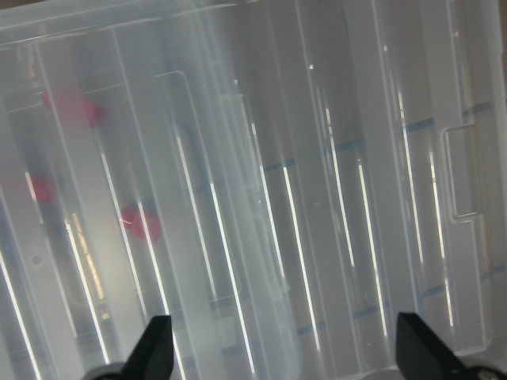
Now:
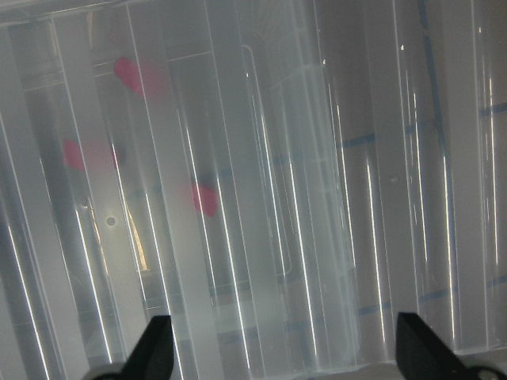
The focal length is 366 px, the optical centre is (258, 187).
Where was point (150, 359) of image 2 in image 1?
on the gripper
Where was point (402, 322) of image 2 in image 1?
on the gripper
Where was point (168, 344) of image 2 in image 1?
on the gripper
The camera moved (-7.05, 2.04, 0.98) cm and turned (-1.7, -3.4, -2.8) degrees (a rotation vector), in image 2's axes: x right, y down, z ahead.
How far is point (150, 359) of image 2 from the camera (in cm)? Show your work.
In image 1: it moves with the camera, so can't triangulate
Depth by eye: about 11.5 cm
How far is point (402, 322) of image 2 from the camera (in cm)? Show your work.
In image 1: it moves with the camera, so can't triangulate
Depth by eye: about 13.9 cm
